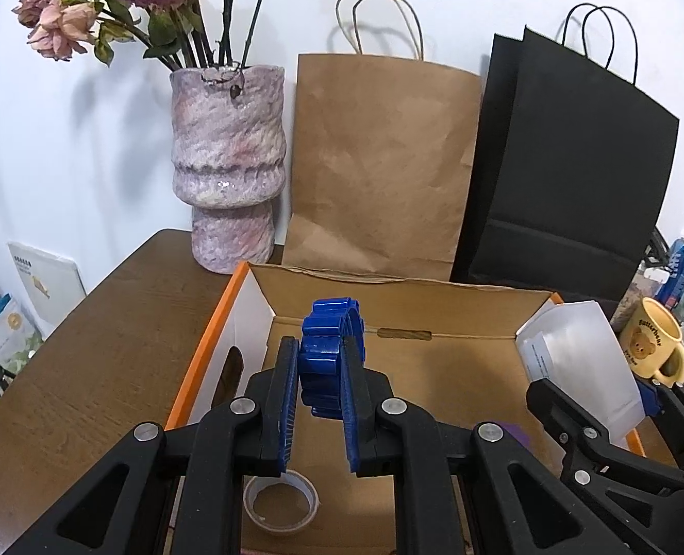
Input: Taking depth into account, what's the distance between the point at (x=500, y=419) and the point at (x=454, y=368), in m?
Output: 0.071 m
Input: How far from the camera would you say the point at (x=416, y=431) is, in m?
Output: 0.066 m
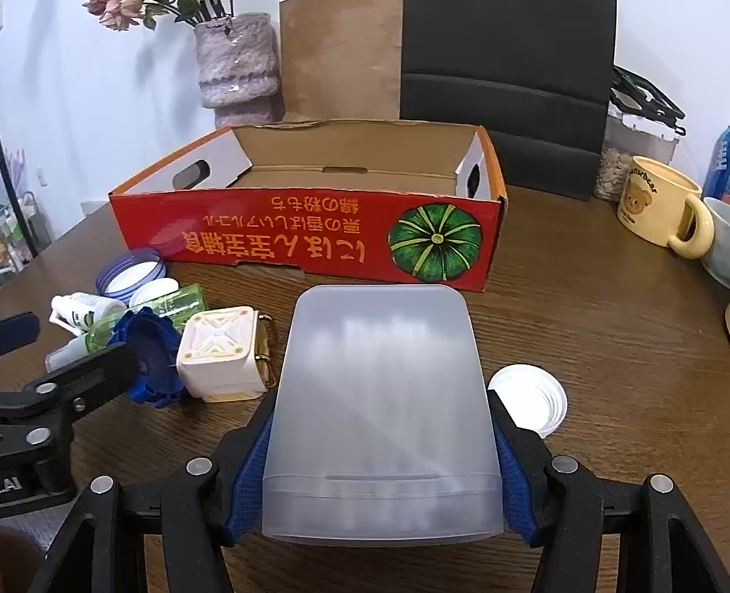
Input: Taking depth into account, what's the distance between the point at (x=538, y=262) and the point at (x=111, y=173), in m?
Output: 1.088 m
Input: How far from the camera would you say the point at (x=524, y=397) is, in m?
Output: 0.150 m
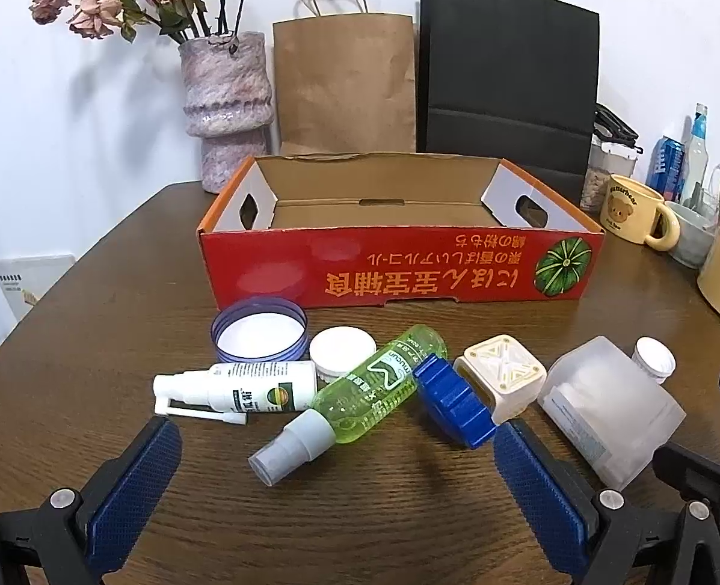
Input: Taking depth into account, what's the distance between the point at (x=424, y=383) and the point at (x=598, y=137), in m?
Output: 0.494 m
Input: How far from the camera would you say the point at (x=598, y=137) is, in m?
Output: 0.426 m
